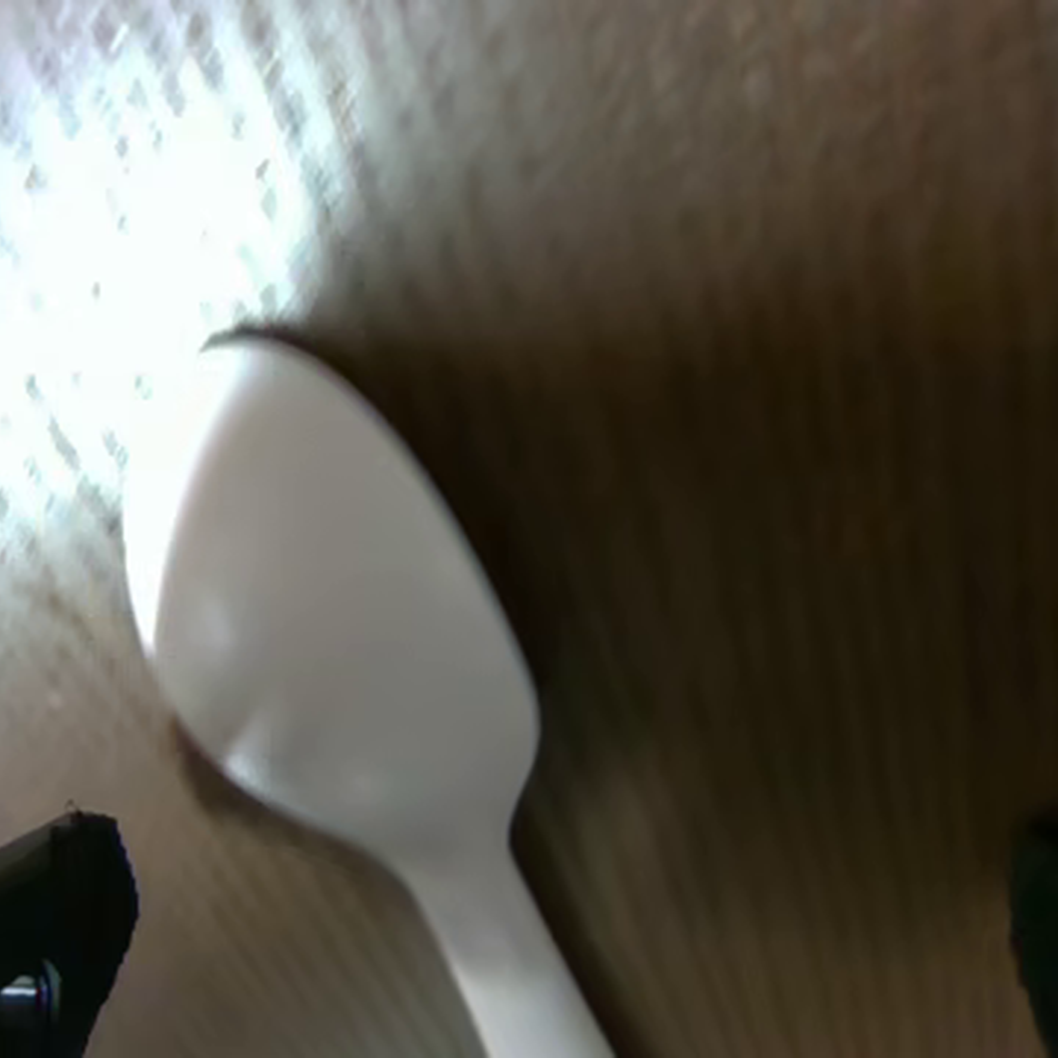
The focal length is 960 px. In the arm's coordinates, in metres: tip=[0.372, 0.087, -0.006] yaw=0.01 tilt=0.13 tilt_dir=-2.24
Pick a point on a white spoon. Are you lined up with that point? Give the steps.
White spoon: pixel (327, 636)
Where the gripper would land: (556, 813)
Offset right in the image ≈ -0.021 m
Offset up in the image ≈ 0.026 m
Image right, in the arm's axes = (cos(yaw), sin(yaw)) = (cos(0.01), sin(0.01)) = (1.000, 0.010)
Image up, in the arm's axes = (-sin(yaw), cos(yaw)) = (-0.010, 1.000)
Move = offset right × image right + offset up × image up = -0.021 × (1.000, 0.010) + 0.026 × (-0.010, 1.000) = (-0.021, 0.026) m
Goal = tip + move = (0.372, 0.087) + (-0.021, 0.026) = (0.351, 0.113) m
Distance to move = √((-0.021)² + 0.026²) = 0.033 m
Lined up (within 0.02 m)? 0.033 ≥ 0.02, so no
